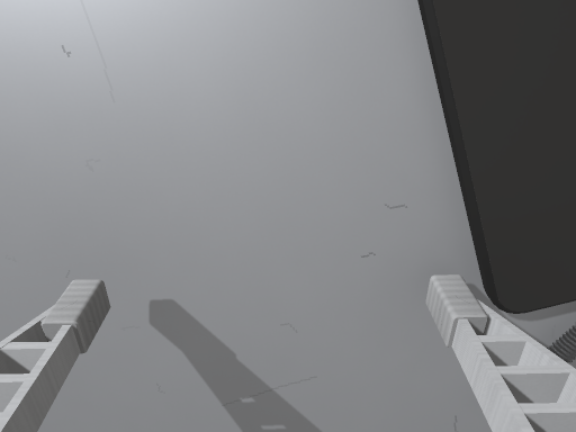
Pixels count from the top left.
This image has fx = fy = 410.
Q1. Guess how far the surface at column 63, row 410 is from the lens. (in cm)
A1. It's 17 cm away.

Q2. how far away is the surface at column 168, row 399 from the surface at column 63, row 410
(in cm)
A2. approx 5 cm

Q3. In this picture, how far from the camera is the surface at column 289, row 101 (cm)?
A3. About 12 cm.

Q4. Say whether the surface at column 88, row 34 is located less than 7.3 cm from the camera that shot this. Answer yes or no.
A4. no

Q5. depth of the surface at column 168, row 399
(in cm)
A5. 17 cm.

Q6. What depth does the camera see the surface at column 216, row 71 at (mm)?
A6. That's 121 mm.

